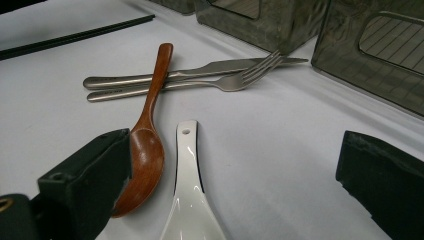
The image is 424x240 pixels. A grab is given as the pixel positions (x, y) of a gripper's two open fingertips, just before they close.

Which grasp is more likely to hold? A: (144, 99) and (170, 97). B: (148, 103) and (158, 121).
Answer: A

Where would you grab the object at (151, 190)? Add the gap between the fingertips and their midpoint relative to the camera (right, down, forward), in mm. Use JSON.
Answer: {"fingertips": [[136, 114], [170, 112]], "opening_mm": 32, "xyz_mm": [-51, -6, 190]}

